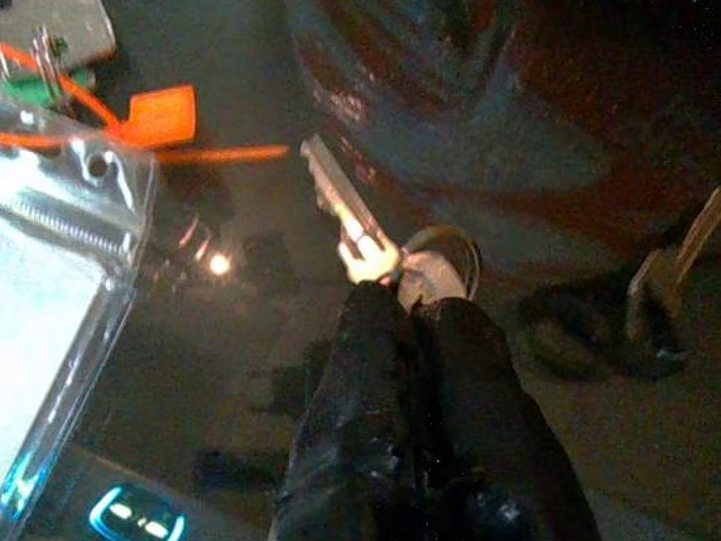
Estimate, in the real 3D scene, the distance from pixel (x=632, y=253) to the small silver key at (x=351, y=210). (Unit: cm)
~7 centimetres.
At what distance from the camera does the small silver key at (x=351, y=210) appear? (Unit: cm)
~12 centimetres.
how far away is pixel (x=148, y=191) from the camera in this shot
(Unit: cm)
~11 centimetres.
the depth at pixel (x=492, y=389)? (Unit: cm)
~7 centimetres.
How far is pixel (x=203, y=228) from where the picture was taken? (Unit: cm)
~12 centimetres.
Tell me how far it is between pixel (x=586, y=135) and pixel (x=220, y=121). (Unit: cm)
~9 centimetres.
